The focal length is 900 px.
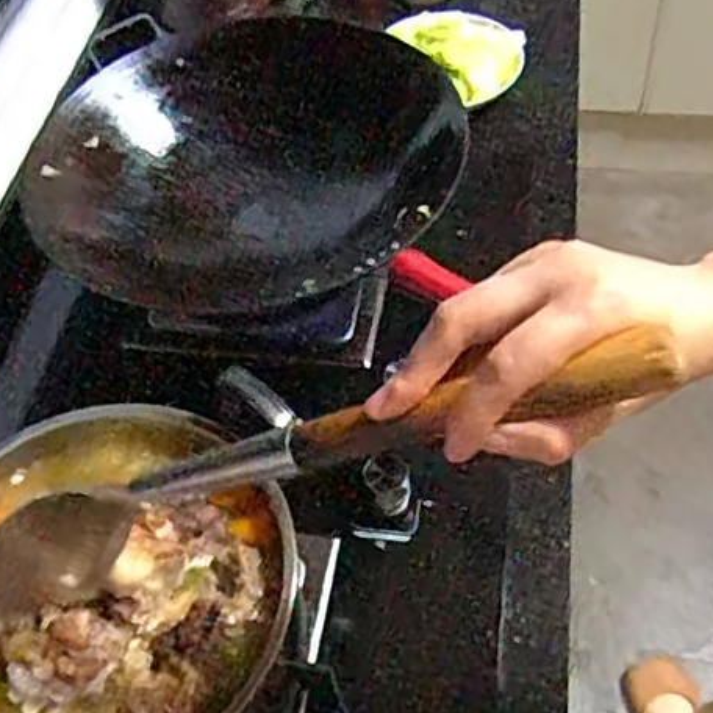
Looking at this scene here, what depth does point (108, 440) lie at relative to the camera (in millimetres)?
626

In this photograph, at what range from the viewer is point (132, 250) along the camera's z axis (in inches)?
32.41

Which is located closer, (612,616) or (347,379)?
(347,379)

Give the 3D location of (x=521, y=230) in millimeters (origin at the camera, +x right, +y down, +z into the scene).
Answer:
(164, -125, 891)

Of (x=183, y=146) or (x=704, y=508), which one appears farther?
(x=704, y=508)

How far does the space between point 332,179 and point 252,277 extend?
0.398ft

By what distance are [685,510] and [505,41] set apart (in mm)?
849

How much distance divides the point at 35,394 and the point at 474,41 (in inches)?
23.49

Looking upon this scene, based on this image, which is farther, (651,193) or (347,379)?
(651,193)

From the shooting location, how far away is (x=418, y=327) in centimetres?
79.6

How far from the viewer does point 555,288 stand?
13.06 inches

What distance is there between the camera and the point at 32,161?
0.802 m

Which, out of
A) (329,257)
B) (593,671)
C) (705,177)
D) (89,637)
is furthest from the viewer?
(705,177)

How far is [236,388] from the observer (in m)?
0.565

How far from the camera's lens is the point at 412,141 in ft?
2.711

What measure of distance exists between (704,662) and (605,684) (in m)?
0.167

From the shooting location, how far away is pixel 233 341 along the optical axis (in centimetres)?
83.7

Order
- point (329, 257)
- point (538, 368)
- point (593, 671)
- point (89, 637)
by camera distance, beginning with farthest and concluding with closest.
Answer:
point (593, 671) > point (329, 257) > point (89, 637) > point (538, 368)

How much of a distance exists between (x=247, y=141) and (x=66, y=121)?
16.4cm

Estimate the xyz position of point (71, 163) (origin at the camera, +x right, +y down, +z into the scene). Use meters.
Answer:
(-0.255, -0.173, 0.815)

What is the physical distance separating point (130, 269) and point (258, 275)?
0.116m

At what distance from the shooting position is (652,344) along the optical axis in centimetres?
31.2

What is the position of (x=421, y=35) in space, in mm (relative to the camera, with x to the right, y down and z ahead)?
(74, -362, 1018)
